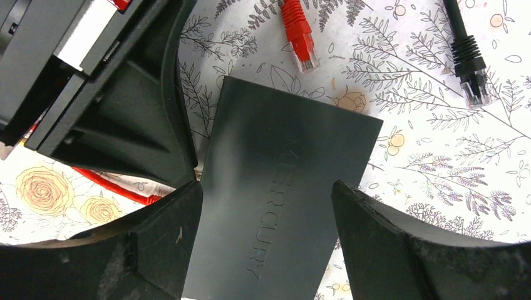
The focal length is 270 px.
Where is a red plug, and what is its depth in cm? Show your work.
Location: (293, 18)
Edge pixels: (287, 38), (311, 33)
Apparent size = sqrt((311 - 287)**2 + (38 - 33)**2) = 25 px
Actual size ~ 1.4 cm
Depth = focal length * actual size / apparent size = 270 * 1.4 / 25 = 15.1 cm
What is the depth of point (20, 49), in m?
0.087
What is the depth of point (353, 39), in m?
0.174
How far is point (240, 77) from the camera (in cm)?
17.8
